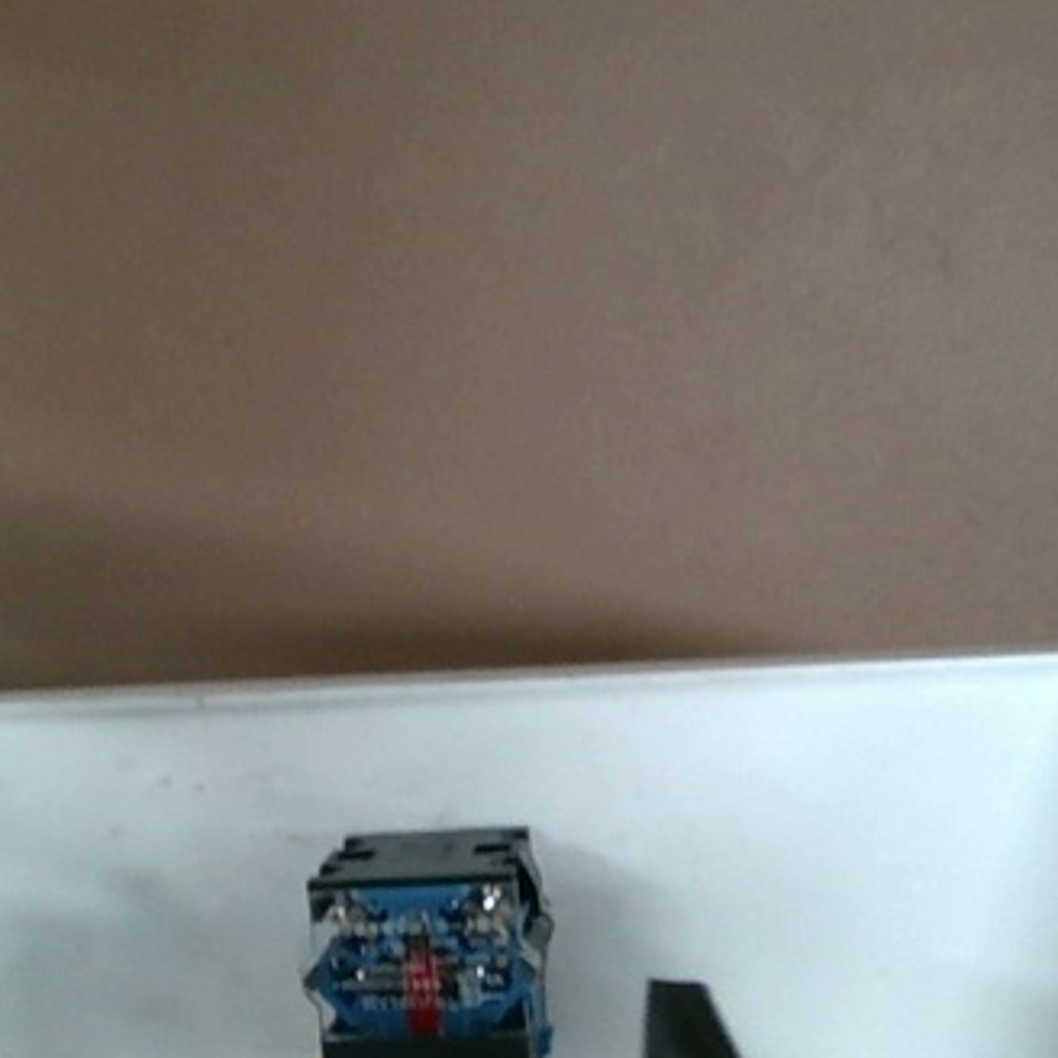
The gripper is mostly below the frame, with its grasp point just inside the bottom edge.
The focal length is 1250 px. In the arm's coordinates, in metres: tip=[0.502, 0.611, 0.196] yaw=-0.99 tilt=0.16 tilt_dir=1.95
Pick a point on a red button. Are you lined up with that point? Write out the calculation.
Red button: at (427, 1024)
Where the gripper would land: (366, 929)
Offset right in the image ~ 0.009 m
Offset up in the image ~ -0.014 m
Image right, in the arm's axes = (cos(yaw), sin(yaw)) = (cos(-0.99), sin(-0.99)) = (0.549, -0.836)
Image up, in the arm's axes = (-sin(yaw), cos(yaw)) = (0.836, 0.549)
Move = offset right * image right + offset up * image up = 0.009 * (0.549, -0.836) + (-0.014) * (0.836, 0.549) = (-0.007, -0.015) m
Goal = tip + move = (0.502, 0.611) + (-0.007, -0.015) = (0.495, 0.596) m
Distance to move = sqrt((-0.007)**2 + (-0.015)**2) = 0.017 m
Lined up (within 0.02 m)? 0.017 < 0.02, so yes
